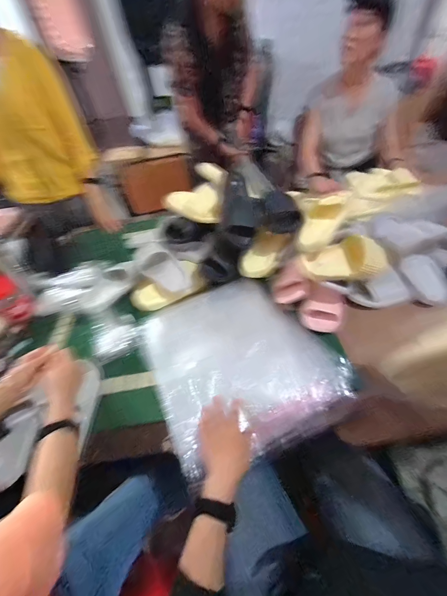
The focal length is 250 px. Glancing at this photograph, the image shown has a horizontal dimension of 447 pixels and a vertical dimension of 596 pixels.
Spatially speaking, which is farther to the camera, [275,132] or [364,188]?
[275,132]

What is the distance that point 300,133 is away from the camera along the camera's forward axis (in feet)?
4.013

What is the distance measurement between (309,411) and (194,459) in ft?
0.798

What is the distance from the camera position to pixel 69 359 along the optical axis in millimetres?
589

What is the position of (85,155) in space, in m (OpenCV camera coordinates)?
(-0.556, -0.577, 1.024)

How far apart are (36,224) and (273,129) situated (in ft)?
5.856

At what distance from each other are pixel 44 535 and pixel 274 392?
41.2 centimetres

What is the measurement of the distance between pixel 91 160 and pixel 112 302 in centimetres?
69.4

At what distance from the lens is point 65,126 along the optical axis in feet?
3.072

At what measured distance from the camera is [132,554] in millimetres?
545

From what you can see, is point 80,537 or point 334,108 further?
point 334,108

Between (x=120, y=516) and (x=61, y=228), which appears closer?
(x=120, y=516)

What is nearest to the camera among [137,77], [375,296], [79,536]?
[79,536]

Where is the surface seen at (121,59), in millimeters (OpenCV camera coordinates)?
(-692, -1626, 1729)

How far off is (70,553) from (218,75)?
165.7 cm

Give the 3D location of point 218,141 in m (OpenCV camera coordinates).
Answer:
(-0.024, -0.747, 1.214)

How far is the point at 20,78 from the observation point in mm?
804

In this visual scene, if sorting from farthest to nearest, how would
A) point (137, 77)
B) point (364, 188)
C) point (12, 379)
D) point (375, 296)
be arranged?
point (137, 77) → point (364, 188) → point (375, 296) → point (12, 379)

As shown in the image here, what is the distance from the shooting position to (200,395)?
1.803 feet

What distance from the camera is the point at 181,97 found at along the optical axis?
111.9cm

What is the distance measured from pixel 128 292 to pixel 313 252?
514mm

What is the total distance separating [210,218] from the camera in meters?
0.704

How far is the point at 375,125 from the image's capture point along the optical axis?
1.124 meters
